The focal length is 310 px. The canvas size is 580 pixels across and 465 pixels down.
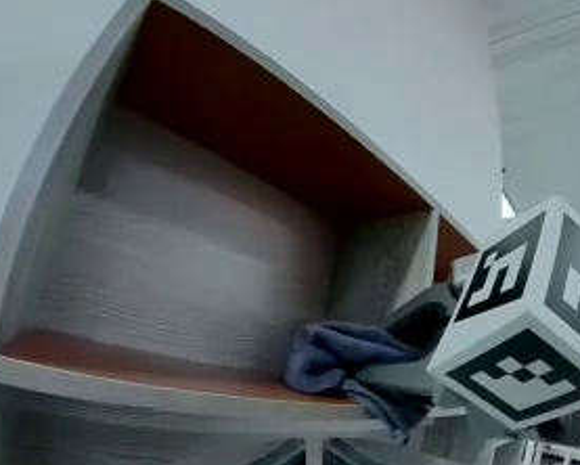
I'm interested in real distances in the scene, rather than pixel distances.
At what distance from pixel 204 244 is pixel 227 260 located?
0.095 feet

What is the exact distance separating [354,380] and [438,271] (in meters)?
0.338

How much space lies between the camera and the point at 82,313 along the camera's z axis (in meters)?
0.227

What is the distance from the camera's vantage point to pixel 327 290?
1.275 ft

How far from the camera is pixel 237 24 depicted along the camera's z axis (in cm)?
36.3

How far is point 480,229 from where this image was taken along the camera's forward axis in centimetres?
71.8

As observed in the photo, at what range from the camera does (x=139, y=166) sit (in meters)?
0.275

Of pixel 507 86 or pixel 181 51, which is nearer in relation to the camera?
pixel 181 51

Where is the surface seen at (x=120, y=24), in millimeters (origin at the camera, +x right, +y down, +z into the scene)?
(-91, -114, 150)

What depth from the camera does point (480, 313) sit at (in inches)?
4.70

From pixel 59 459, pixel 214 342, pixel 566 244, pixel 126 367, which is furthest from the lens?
pixel 214 342

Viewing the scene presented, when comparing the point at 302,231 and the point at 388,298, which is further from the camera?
the point at 302,231

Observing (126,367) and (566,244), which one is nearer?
(566,244)

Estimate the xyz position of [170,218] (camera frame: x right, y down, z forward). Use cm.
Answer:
(-10.9, -1.4, 28.6)

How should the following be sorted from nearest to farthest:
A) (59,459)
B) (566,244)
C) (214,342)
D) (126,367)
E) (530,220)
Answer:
(566,244), (530,220), (126,367), (59,459), (214,342)

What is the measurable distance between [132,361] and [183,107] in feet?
0.667

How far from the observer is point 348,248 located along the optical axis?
0.393 meters

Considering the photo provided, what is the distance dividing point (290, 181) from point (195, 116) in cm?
11.7

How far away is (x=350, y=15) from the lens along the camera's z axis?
0.508 metres

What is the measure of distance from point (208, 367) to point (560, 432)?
27.5 centimetres

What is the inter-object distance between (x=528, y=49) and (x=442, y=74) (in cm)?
144.1

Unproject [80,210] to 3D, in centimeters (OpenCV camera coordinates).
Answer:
(-17.1, -2.2, 23.9)

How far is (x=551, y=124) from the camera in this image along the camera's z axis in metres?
1.860
